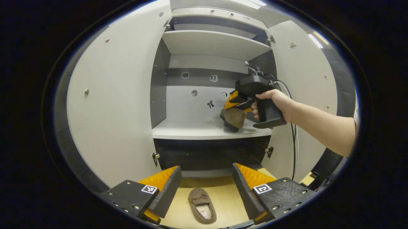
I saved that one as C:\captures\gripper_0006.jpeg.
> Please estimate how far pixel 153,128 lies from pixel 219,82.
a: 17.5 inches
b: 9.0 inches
a
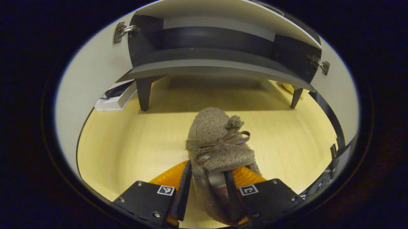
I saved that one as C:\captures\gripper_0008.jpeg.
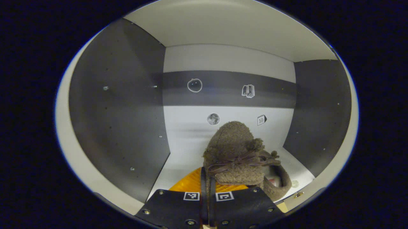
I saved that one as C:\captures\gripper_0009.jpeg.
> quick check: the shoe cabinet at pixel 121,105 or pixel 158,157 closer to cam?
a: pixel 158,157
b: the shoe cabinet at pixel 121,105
b
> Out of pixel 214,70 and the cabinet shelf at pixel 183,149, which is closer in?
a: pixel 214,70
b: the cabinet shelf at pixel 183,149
a
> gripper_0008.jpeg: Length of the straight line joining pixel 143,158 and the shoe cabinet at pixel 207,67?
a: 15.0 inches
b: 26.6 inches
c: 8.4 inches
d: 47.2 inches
c
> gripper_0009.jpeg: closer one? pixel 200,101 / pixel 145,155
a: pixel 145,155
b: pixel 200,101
a
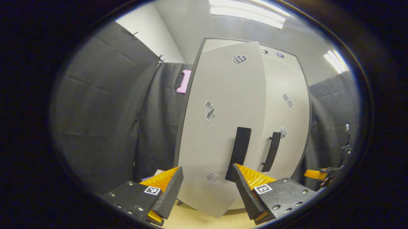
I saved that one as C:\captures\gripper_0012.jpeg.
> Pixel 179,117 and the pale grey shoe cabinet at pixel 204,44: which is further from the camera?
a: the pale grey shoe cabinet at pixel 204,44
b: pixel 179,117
b
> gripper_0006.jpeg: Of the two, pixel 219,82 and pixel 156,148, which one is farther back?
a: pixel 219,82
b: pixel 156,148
a
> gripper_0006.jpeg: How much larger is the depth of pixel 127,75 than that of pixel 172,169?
0.9 inches
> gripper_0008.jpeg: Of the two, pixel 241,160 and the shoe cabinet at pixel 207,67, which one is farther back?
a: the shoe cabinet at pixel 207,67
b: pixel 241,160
a
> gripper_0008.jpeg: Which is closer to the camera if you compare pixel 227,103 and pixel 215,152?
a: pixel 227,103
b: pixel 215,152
b
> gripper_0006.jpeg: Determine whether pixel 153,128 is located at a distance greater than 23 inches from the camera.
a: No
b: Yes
a
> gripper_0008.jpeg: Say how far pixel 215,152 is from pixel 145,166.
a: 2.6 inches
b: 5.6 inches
b
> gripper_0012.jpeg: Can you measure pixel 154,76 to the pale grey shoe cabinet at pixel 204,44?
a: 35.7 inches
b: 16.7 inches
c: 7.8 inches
a
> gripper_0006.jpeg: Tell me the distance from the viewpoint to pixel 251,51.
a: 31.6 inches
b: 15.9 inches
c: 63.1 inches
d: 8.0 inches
b
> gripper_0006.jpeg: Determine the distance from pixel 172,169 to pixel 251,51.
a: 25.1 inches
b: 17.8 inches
a
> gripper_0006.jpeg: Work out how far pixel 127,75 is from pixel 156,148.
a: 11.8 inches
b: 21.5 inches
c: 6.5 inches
a
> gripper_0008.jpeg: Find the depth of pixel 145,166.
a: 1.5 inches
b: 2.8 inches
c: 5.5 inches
c
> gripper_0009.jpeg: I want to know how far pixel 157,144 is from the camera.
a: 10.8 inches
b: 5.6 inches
a
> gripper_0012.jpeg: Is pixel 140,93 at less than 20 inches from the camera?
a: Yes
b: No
b
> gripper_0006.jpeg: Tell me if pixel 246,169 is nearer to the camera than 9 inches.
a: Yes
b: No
a
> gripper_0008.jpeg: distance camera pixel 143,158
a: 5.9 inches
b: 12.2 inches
a
